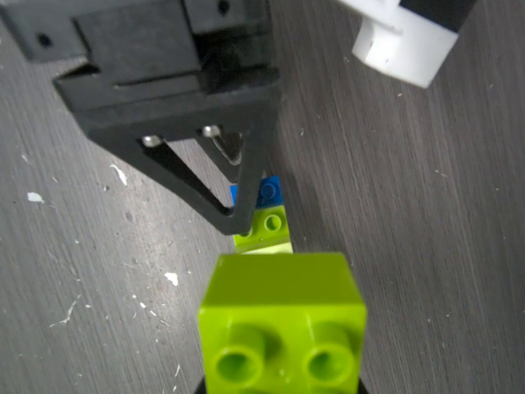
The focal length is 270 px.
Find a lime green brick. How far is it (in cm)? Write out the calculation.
Position in the image: (282, 312)
Endpoints: (202, 348), (361, 348)
Span in the image = 361 - 202 = 159 px
Physical span ~ 3.5 cm
Distance = focal length * physical span / span in the image = 270 * 3.5 / 159 = 5.9 cm
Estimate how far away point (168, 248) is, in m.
0.189
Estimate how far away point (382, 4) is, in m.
0.090
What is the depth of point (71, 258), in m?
0.189
